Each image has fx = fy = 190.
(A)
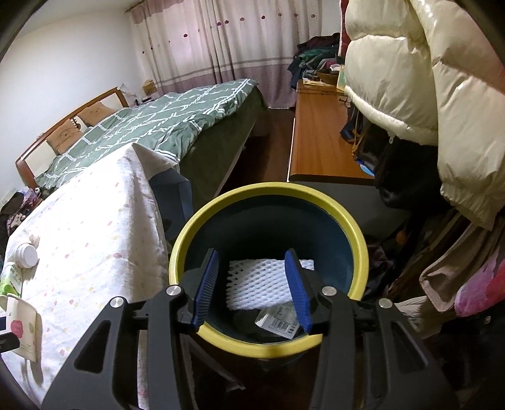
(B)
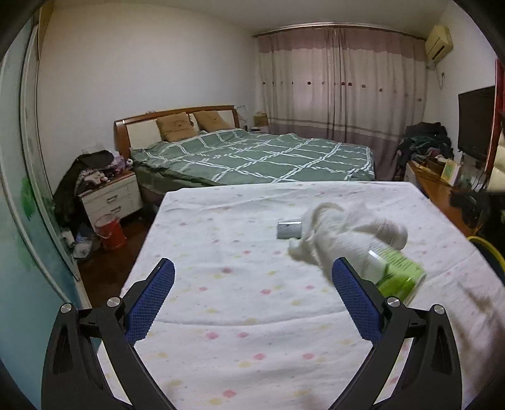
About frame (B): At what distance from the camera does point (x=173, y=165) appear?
The z-distance from the camera to point (x=173, y=165) is 1351 millimetres.
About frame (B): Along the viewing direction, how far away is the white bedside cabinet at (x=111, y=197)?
The camera sees the white bedside cabinet at (x=111, y=197) at a depth of 1405 millimetres.
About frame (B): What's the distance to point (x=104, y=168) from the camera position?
The estimated depth of point (x=104, y=168) from the camera is 1327 millimetres.
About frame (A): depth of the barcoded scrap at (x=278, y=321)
Relative to the camera, the barcoded scrap at (x=278, y=321) sits at a depth of 285 millimetres.
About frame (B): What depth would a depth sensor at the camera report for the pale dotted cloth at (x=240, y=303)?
The pale dotted cloth at (x=240, y=303) appears at a camera distance of 185 millimetres.
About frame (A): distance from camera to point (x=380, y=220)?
Point (x=380, y=220) has a depth from the camera of 515 millimetres.
